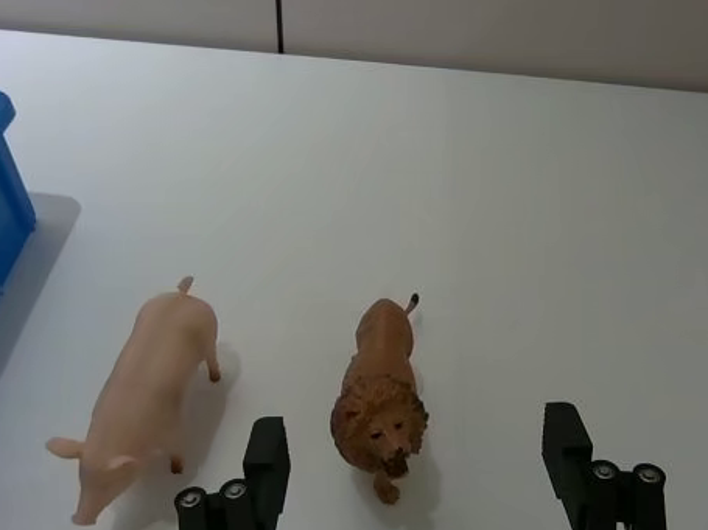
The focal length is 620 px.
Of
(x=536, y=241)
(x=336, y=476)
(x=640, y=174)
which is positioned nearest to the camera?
(x=336, y=476)

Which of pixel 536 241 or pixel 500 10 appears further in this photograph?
pixel 500 10

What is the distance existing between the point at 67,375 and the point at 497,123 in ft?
1.08

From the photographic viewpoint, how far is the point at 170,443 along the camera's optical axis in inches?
9.34

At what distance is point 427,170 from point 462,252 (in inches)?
3.04

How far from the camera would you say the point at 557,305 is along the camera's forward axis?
335 mm

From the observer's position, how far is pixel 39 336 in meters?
0.30

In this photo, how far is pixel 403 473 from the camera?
0.20 meters

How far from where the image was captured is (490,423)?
0.28m

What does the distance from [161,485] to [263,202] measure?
0.599 ft

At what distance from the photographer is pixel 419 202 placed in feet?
1.27

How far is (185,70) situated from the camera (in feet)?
1.56

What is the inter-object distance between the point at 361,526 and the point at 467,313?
0.422ft

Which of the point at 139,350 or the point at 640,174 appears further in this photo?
the point at 640,174

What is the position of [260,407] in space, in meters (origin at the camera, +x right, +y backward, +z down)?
(-0.042, -0.279, 0.065)

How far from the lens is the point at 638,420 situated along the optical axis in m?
0.28

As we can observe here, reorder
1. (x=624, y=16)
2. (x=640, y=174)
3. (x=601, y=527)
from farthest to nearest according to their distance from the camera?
(x=624, y=16), (x=640, y=174), (x=601, y=527)

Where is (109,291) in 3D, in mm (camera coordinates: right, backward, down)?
(-125, -323, 14)

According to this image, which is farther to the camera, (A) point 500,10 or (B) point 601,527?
(A) point 500,10

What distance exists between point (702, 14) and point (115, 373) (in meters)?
0.49

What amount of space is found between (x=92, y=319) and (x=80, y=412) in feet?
0.17

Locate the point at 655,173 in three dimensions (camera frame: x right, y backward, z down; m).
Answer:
(0.218, -0.428, -0.067)

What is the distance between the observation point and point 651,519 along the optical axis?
13.4 cm
